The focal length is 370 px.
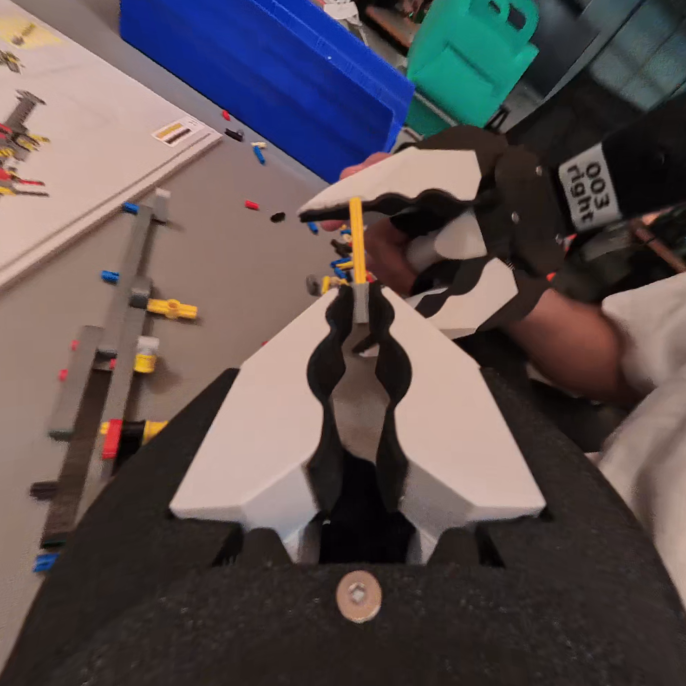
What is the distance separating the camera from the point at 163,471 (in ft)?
0.239

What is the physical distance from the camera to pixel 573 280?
10.905 ft

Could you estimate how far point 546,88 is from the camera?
471.0 cm

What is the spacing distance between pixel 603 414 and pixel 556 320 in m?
0.179

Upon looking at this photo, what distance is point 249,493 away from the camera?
2.68 inches

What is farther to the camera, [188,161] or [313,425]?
[188,161]

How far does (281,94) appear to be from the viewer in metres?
0.370

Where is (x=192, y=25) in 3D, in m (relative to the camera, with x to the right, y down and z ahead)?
(-0.137, -0.296, 0.352)

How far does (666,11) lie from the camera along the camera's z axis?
4.377 meters

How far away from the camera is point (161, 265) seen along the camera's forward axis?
0.773 feet

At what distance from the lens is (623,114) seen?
3.218 feet

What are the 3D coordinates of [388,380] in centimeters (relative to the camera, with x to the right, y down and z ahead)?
(1.4, 1.1, 10.8)

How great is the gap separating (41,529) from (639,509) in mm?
341

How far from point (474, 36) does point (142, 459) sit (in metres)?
1.333

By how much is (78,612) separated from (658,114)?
0.777 ft

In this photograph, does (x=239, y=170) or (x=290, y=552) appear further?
(x=239, y=170)

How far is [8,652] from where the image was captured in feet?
0.395

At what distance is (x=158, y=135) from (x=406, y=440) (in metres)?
0.337

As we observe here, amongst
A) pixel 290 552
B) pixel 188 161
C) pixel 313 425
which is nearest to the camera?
pixel 290 552

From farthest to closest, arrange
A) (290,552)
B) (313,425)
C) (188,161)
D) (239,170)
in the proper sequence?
(239,170), (188,161), (313,425), (290,552)

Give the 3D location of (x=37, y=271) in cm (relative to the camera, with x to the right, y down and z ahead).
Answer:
(-15.0, -3.5, 19.5)

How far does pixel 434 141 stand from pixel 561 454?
0.149 metres

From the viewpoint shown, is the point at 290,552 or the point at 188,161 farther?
the point at 188,161
